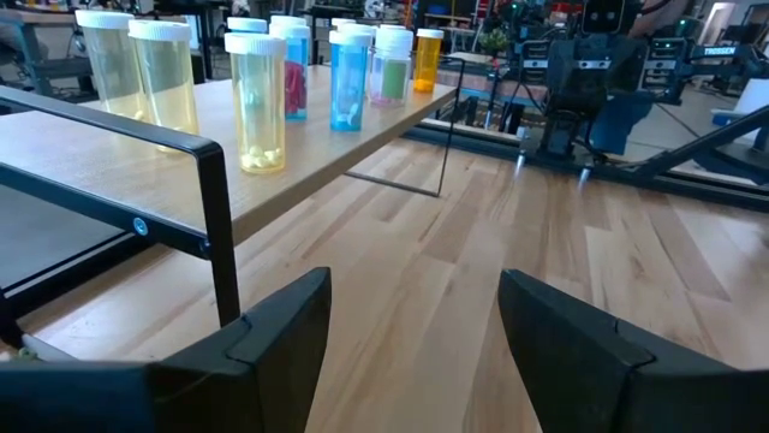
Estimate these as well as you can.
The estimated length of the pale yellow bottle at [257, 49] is 6.3 cm.
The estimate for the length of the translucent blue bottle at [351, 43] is 6.2 cm.
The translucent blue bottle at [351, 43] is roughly 2.2 cm across.
